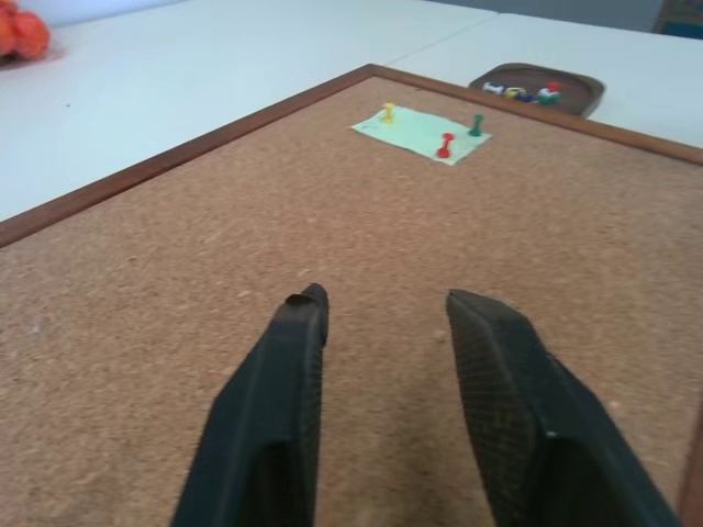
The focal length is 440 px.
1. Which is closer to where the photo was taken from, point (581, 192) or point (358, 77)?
point (581, 192)
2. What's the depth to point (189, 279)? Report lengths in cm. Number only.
17.3
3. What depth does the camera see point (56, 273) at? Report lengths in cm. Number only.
17.6
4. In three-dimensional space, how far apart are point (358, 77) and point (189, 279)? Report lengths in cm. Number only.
23.7
